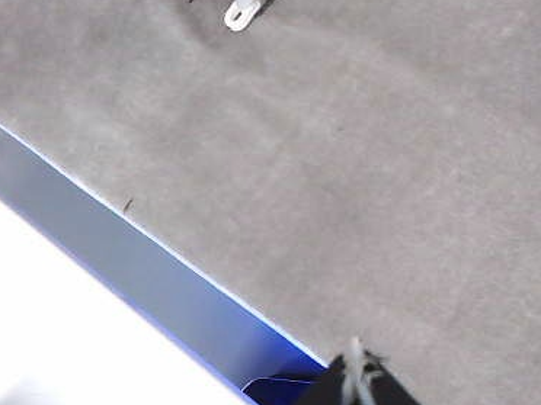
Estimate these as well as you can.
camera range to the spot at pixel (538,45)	370 mm
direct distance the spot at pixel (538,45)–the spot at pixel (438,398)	209 mm
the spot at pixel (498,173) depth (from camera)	353 mm
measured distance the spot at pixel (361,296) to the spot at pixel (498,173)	103 mm
